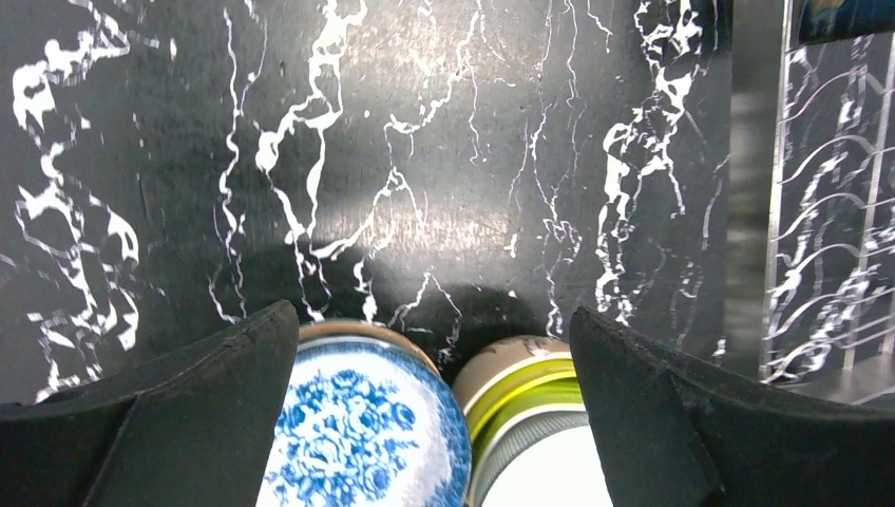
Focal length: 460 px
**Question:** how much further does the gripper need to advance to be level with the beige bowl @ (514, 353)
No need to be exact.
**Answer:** 5 cm

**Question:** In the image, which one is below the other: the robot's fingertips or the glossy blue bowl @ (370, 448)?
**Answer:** the glossy blue bowl @ (370, 448)

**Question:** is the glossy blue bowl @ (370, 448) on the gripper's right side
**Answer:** no

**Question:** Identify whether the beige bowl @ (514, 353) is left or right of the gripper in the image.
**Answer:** right

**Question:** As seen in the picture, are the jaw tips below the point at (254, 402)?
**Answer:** no

